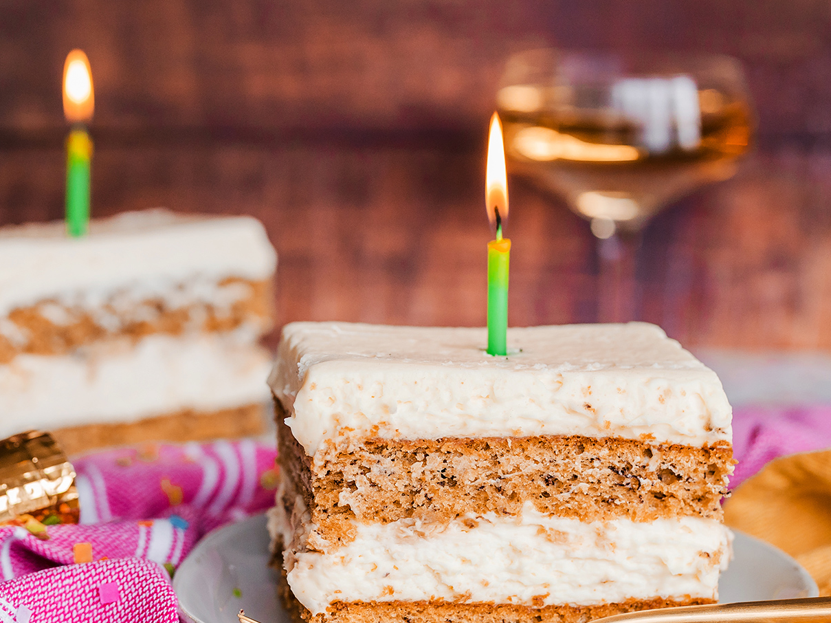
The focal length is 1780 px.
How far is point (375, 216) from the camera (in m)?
0.841
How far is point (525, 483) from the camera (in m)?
0.451
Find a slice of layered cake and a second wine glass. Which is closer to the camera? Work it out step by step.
Slice of layered cake: at (493, 487), depth: about 45.1 cm
Second wine glass: at (622, 141), depth: about 69.8 cm
Depths: 45.1 < 69.8
Closer: slice of layered cake
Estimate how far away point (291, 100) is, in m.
0.822
